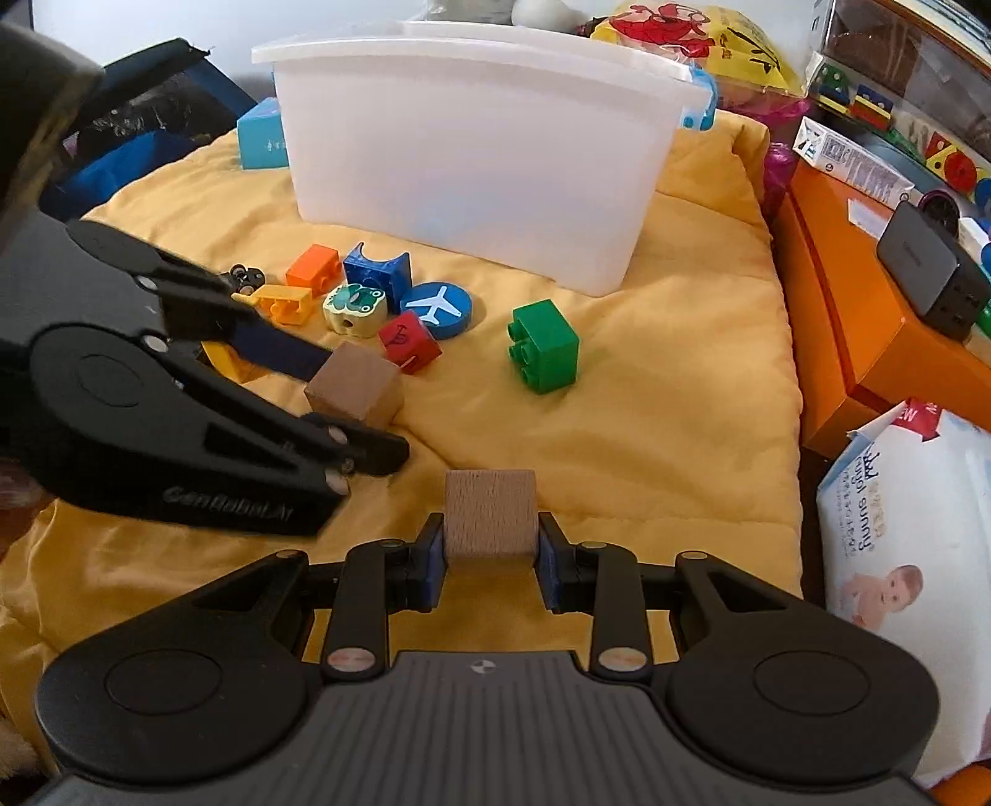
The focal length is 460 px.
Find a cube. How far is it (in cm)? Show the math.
Position in the image: (355, 385)
Opposite edges: (318, 371), (402, 395)
Apparent size = √((402 - 318)² + (395 - 371)²) = 87 px
Real size ≈ 3.5 cm
Depth = focal length × real size / apparent size = 460 × 3.5 / 87 = 18.5 cm
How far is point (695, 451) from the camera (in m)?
0.19
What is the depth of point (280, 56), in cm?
18.2
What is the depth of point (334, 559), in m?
0.15
